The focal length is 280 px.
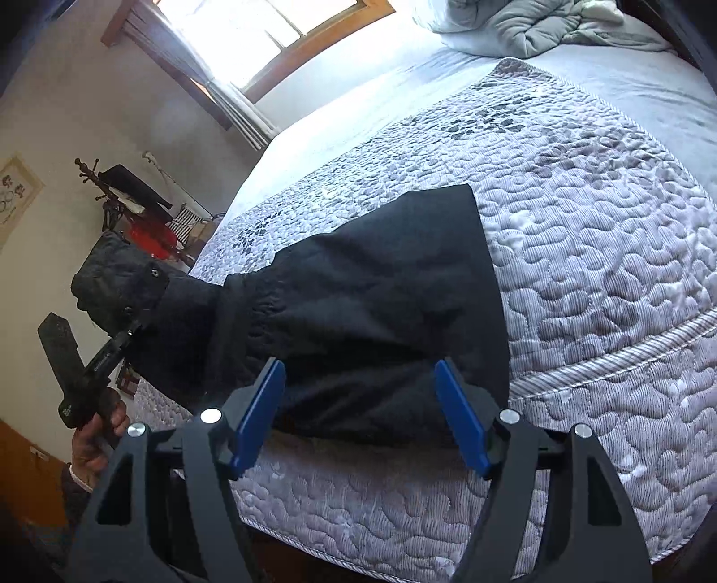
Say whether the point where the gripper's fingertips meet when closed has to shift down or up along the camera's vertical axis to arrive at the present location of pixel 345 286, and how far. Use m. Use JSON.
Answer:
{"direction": "up", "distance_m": 0.043}

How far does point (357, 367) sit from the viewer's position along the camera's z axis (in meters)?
0.196

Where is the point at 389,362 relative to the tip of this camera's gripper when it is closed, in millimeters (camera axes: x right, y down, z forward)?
(19, 10, 56)

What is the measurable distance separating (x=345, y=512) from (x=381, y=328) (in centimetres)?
16.2

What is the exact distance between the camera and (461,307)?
0.169m

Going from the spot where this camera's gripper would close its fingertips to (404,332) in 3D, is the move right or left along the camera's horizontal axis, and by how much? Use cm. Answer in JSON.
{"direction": "right", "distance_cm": 2.9}

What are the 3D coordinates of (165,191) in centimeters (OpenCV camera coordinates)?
(-201.5, -105.9, 217.4)

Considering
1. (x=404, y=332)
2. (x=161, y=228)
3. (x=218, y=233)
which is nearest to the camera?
(x=404, y=332)

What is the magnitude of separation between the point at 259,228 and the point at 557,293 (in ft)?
2.246

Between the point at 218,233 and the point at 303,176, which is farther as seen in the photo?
the point at 218,233

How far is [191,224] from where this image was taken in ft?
7.685

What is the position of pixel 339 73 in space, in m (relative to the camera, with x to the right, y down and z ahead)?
(-0.158, -1.623, 1.539)

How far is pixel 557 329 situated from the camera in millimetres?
164

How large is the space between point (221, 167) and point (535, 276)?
287.5cm

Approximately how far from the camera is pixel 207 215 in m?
2.633

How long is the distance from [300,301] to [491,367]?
0.173 m

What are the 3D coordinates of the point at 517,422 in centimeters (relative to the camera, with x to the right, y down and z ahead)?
(5.0, 4.0, 7.0)

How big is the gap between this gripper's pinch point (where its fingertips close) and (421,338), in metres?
0.061

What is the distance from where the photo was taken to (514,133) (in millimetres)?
305

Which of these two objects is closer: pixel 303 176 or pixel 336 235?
pixel 336 235

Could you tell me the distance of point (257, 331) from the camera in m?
0.262

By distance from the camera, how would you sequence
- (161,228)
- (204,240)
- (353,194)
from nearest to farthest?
(353,194) → (161,228) → (204,240)

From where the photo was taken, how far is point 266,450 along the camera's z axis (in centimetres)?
26.1

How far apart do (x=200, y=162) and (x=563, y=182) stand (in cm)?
293.6

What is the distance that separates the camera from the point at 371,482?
0.607 feet

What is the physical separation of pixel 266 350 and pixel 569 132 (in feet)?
1.473

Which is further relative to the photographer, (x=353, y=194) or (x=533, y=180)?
(x=353, y=194)
